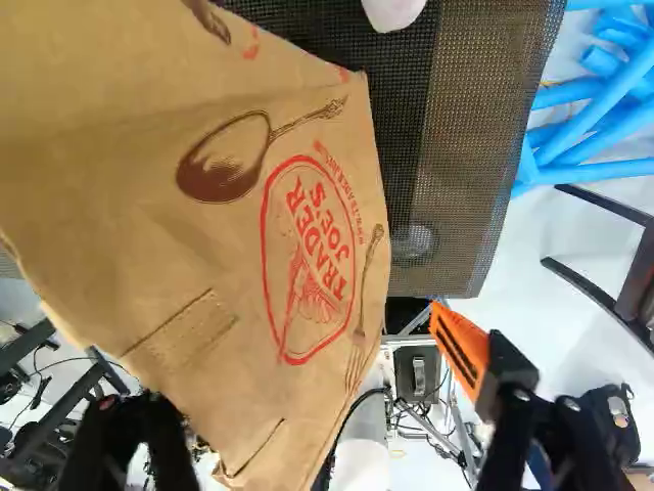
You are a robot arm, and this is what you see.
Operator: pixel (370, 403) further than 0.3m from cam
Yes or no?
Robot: yes
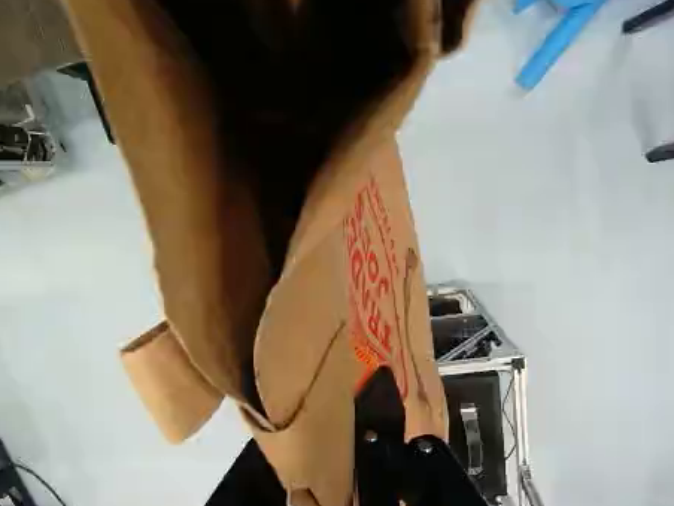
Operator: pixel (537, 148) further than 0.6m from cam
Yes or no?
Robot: yes
